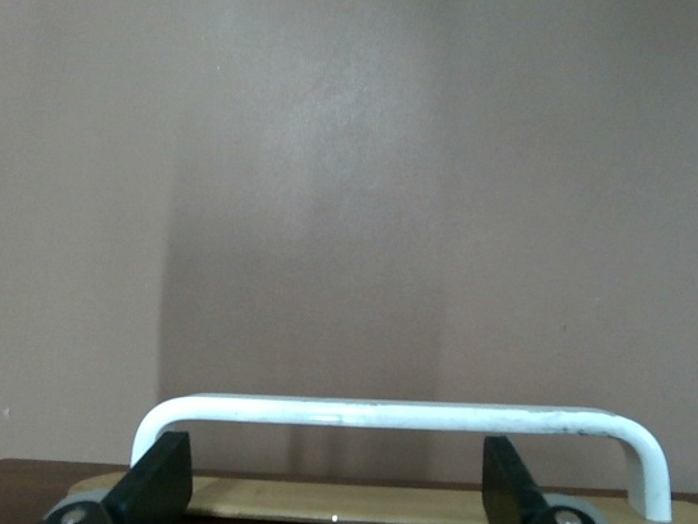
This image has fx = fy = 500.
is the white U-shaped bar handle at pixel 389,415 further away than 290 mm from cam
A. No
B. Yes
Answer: A
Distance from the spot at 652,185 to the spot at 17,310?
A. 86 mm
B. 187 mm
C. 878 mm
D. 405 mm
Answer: D
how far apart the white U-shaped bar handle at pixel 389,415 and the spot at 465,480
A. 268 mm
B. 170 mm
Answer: B
